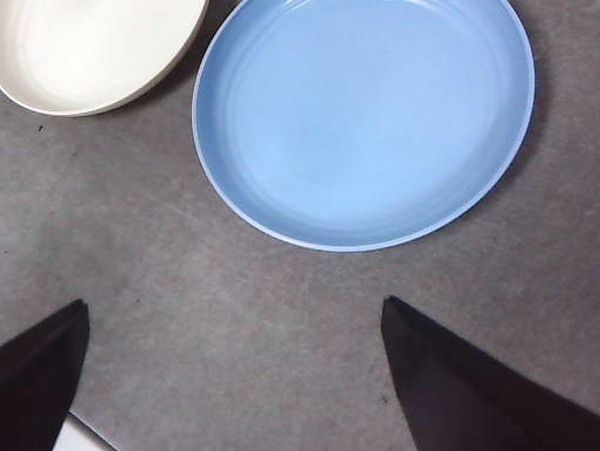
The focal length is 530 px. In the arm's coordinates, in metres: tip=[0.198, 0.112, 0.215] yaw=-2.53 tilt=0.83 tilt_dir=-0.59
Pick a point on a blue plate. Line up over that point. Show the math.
Blue plate: at (364, 88)
Where the gripper would land: (362, 370)
Error right in the image ≈ 0.018 m
Error up in the image ≈ 0.168 m
Image right, in the arm's axes = (cos(yaw), sin(yaw)) = (cos(-2.53), sin(-2.53)) = (-0.819, -0.574)
Image up, in the arm's axes = (-sin(yaw), cos(yaw)) = (0.574, -0.819)
Move = error right * image right + error up * image up = 0.018 * (-0.819, -0.574) + 0.168 * (0.574, -0.819) = (0.082, -0.148) m
Goal = tip + move = (0.198, 0.112) + (0.082, -0.148) = (0.280, -0.036) m
Distance to move = sqrt(0.082^2 + (-0.148)^2) = 0.169 m
Lined up before the move (within 0.02 m)? 0.169 >= 0.02, so no
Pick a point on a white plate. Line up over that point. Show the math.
White plate: at (100, 2)
Where the gripper would land: (362, 370)
Error right in the image ≈ -0.178 m
Error up in the image ≈ 0.280 m
Image right, in the arm's axes = (cos(yaw), sin(yaw)) = (cos(-2.53), sin(-2.53)) = (-0.819, -0.574)
Image up, in the arm's axes = (-sin(yaw), cos(yaw)) = (0.574, -0.819)
Move = error right * image right + error up * image up = -0.178 * (-0.819, -0.574) + 0.280 * (0.574, -0.819) = (0.307, -0.127) m
Goal = tip + move = (0.198, 0.112) + (0.307, -0.127) = (0.505, -0.015) m
Distance to move = sqrt(0.307^2 + (-0.127)^2) = 0.332 m
Lined up before the move (within 0.02 m)? 0.332 >= 0.02, so no
